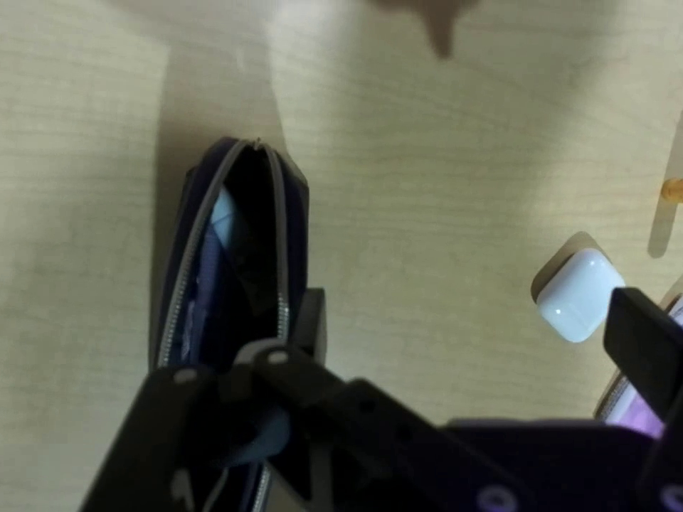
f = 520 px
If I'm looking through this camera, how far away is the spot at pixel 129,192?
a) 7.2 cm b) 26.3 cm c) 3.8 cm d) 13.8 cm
b)
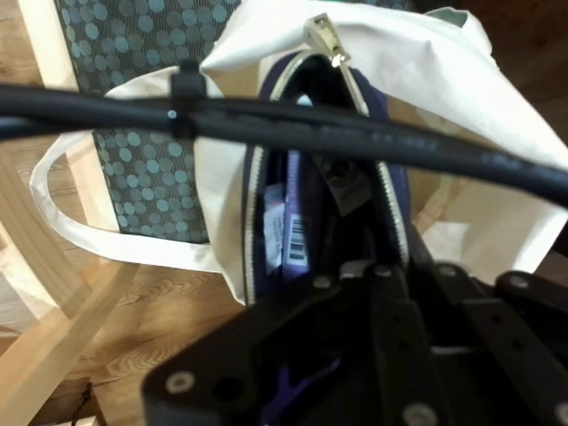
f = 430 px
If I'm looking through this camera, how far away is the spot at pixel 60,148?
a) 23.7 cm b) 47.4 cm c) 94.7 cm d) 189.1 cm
b)
